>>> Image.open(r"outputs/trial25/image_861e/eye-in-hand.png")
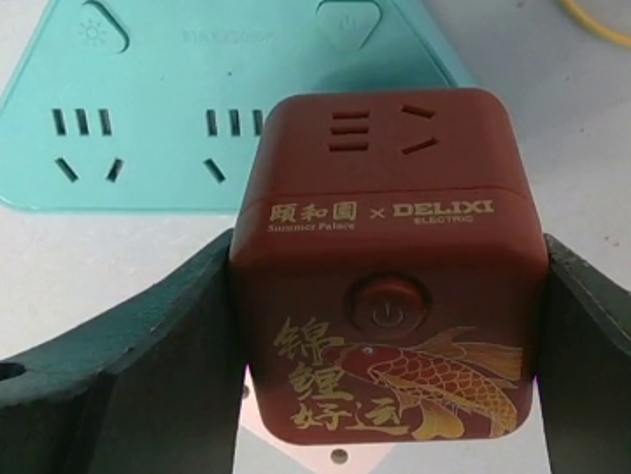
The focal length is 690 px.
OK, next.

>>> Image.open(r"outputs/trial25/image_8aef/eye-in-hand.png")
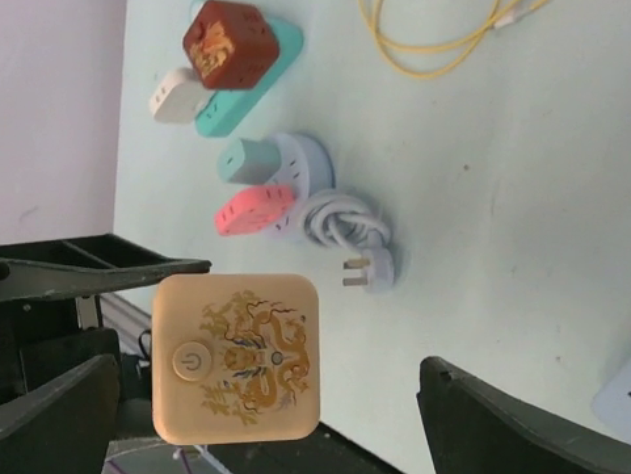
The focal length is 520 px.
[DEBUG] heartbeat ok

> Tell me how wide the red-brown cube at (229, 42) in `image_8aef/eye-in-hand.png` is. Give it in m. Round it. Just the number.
0.08
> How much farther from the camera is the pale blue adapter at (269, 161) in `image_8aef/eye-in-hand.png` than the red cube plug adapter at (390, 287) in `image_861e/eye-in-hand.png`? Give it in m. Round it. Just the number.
0.34
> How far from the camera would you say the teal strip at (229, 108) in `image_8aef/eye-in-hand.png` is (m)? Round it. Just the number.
0.52
